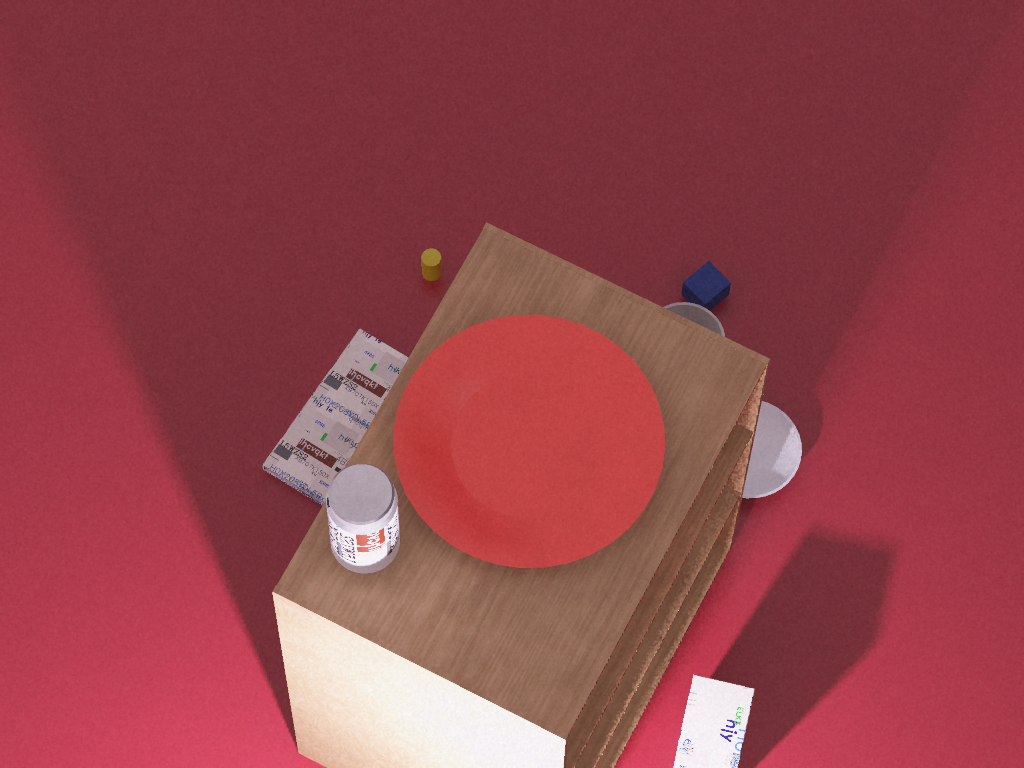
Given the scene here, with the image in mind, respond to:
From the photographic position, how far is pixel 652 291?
3.847 meters

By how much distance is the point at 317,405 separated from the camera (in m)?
3.776

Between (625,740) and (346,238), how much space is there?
0.641 meters

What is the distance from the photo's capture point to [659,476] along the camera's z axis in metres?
3.196

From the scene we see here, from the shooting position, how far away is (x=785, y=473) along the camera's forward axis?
375.3cm

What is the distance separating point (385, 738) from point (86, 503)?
50.9 centimetres

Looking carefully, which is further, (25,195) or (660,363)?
(25,195)

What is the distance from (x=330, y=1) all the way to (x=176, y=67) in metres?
0.189

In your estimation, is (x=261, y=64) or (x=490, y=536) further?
(x=261, y=64)

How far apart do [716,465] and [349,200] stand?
67.1 centimetres

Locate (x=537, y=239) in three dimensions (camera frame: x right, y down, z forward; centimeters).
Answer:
(2.8, -15.8, 386.8)

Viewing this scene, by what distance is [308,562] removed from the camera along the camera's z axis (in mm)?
3181

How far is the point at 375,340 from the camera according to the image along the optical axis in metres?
3.805

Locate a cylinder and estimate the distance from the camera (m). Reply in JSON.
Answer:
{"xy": [431, 264], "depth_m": 3.812}

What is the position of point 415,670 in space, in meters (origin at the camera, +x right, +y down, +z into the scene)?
(-0.086, 0.255, 3.163)

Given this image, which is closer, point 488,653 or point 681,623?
point 488,653

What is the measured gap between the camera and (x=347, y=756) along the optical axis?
3.559 m

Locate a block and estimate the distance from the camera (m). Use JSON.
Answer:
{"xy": [706, 287], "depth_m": 3.813}

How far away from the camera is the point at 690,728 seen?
3.522 metres
